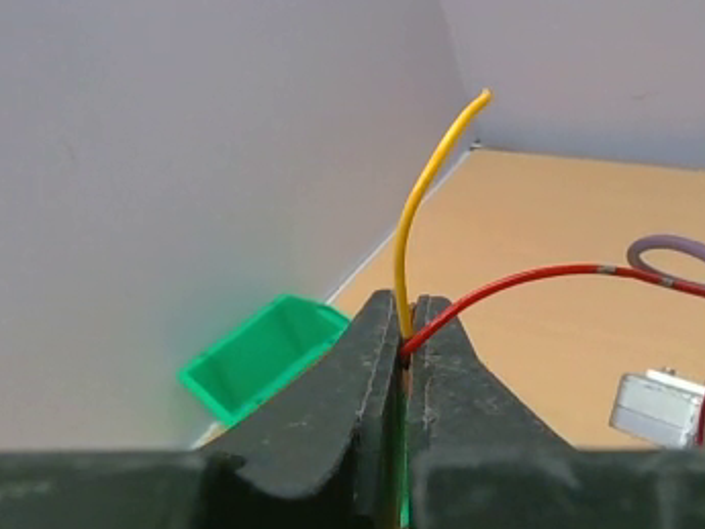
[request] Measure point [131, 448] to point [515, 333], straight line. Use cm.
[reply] 39.4 cm.
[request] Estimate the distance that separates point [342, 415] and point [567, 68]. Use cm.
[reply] 95.6 cm.
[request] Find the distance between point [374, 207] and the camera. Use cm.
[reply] 100.9 cm.
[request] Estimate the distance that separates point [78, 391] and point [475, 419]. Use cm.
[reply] 71.8 cm.
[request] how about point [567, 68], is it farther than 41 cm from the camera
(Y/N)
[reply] Y.
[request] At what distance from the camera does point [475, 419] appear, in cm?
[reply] 8.7 cm.
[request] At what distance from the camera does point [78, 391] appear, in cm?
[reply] 75.1 cm.
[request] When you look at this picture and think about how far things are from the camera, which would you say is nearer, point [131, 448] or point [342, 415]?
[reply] Point [342, 415].
